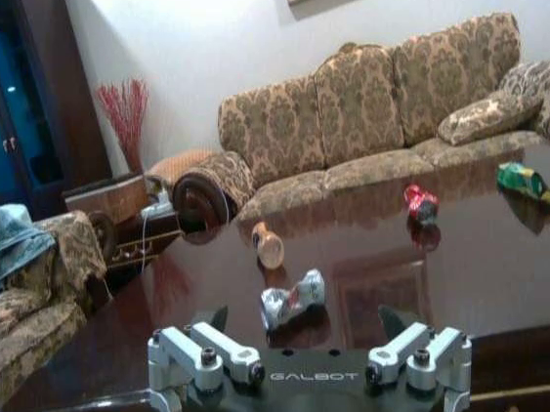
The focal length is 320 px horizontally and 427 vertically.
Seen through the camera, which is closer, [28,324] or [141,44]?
[28,324]

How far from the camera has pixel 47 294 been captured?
1.31 meters

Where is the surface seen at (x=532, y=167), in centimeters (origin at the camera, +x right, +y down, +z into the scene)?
(79.6, -8.9, 94.3)

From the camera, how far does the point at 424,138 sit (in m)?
2.04

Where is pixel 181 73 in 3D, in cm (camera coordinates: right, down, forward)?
(-77.5, -82.2, 266.7)

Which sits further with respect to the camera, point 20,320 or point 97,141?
point 97,141

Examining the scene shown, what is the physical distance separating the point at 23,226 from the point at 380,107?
199.8 cm

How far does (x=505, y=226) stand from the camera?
27.09 inches

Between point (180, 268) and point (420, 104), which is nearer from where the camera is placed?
point (180, 268)

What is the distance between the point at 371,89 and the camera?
2133mm

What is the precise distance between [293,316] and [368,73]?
1845 mm

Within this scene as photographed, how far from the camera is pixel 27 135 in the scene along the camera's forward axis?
2.57 meters

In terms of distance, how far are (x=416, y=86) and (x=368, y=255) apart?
1.62m

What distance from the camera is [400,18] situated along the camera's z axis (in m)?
2.31

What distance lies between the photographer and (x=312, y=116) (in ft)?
7.32

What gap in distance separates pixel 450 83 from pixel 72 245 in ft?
7.20

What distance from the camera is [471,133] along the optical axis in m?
1.61

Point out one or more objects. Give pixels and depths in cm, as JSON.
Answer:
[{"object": "table", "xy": [518, 264], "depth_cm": 55.6}]
